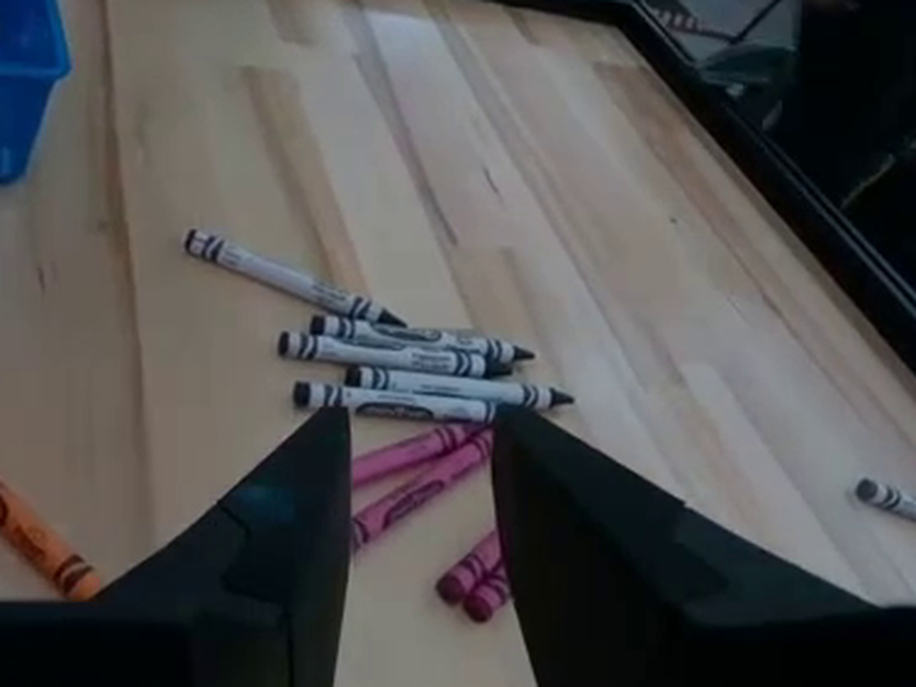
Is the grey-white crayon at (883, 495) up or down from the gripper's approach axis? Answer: Down
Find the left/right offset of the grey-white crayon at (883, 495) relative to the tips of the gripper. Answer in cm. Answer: Right 21.1 cm
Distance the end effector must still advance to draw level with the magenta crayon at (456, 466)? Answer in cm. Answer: 13.5 cm
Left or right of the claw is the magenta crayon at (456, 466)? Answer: Right
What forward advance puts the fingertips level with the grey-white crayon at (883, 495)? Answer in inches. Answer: 7.1 in
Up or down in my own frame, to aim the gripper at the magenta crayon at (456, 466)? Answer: Down
